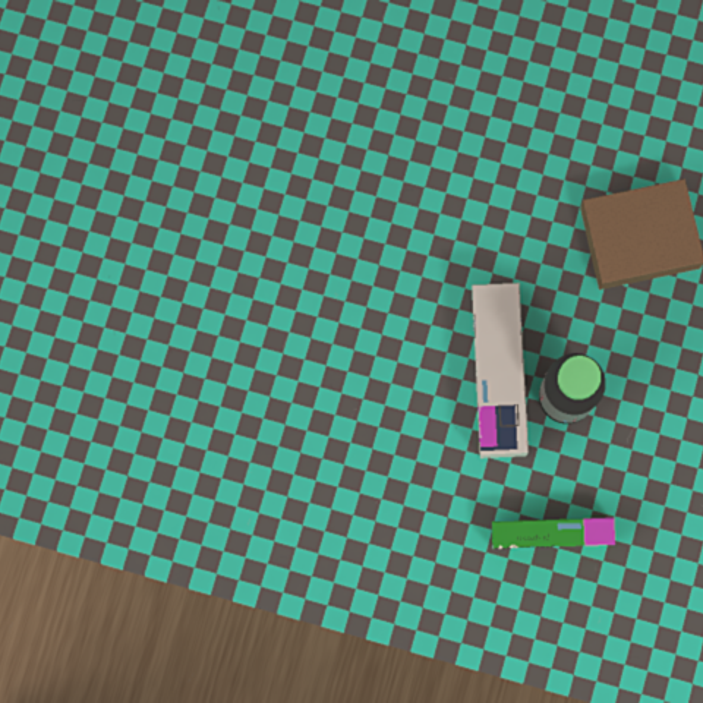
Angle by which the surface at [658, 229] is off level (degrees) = 0
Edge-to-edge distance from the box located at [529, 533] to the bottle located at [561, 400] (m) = 0.08
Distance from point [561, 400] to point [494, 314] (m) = 0.11
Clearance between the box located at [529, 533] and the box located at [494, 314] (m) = 0.05
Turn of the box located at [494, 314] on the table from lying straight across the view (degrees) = 88
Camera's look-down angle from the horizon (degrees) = 80
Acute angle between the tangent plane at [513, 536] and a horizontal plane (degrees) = 0
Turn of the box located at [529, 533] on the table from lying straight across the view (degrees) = 1
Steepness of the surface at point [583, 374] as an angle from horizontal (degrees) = 0
